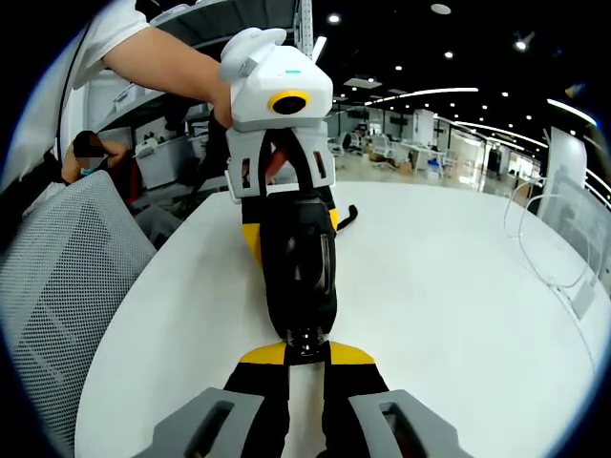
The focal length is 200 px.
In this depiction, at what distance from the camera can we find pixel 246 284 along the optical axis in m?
0.191

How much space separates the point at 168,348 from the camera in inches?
4.66

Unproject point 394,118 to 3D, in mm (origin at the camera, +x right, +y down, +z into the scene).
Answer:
(2500, -3623, 4700)

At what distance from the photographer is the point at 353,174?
3571 mm

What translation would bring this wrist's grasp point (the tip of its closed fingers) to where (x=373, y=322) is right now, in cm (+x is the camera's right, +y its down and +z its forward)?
(4.8, 0.2, 2.2)

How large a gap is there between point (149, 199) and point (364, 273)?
1.364 metres

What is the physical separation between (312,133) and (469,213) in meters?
0.396

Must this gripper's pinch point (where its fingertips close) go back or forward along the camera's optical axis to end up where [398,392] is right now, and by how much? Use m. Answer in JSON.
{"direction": "back", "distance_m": 0.074}

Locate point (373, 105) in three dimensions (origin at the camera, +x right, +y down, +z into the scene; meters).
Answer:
(1.883, -4.001, 4.668)

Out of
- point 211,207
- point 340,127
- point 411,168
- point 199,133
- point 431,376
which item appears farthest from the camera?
point 340,127

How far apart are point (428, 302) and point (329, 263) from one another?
11.2 centimetres

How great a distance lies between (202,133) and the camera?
1.029 meters

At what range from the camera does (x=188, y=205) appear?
1.050 meters

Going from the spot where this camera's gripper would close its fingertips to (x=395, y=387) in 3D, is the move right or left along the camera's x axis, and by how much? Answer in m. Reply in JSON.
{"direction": "right", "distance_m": 0.052}

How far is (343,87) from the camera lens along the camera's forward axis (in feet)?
14.713

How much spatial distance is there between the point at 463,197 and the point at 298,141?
534mm

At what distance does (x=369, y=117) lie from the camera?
4.854 metres

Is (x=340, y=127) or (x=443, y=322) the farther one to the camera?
(x=340, y=127)

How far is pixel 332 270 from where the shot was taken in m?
0.123

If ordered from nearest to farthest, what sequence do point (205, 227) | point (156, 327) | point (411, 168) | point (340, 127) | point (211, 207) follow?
point (156, 327) → point (205, 227) → point (211, 207) → point (411, 168) → point (340, 127)

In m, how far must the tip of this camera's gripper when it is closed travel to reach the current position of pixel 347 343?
0.027

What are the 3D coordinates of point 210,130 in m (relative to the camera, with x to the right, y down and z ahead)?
(-0.541, -0.621, 0.891)

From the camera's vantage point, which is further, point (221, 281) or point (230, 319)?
point (221, 281)

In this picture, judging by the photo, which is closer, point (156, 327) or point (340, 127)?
point (156, 327)

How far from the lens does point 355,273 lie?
202 millimetres

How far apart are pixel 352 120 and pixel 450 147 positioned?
2884 millimetres

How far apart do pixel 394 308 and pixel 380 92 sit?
20.600 feet
